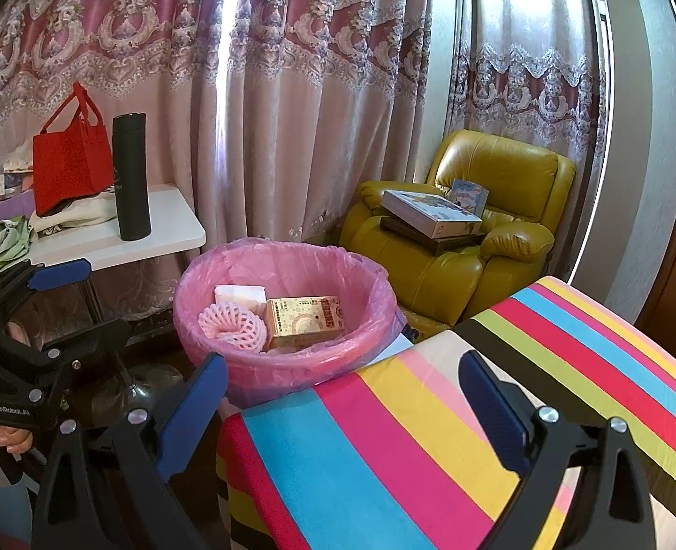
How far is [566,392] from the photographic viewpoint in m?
0.221

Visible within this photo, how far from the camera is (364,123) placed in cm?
134.2

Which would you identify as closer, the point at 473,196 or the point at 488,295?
the point at 488,295

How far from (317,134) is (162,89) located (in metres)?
0.715

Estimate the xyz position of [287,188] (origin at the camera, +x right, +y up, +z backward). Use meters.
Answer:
(-0.216, 0.366, -1.183)

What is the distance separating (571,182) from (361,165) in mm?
1171

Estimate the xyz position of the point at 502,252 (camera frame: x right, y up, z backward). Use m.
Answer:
(0.574, 0.079, -0.894)

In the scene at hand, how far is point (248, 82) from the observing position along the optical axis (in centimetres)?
83.3

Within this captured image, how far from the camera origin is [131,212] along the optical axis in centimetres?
41.2

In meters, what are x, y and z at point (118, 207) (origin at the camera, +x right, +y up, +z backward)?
(-0.396, 0.120, -0.401)

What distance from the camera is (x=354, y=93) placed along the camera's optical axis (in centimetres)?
117.6

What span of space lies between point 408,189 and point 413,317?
0.668 meters

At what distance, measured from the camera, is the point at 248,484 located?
0.159 metres

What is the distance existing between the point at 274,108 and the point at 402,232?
2.295 feet

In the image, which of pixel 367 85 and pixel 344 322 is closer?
pixel 344 322

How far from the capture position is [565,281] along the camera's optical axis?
134.4 centimetres

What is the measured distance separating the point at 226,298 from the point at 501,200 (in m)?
1.449

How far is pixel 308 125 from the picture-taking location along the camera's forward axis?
1.091 m

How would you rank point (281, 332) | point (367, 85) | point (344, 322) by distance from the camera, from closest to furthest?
point (281, 332)
point (344, 322)
point (367, 85)

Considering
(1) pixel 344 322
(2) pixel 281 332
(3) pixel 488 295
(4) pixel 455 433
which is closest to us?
(4) pixel 455 433

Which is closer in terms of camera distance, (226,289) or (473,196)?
(226,289)

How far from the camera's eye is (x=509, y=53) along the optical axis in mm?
1193

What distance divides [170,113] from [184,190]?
28.2 centimetres
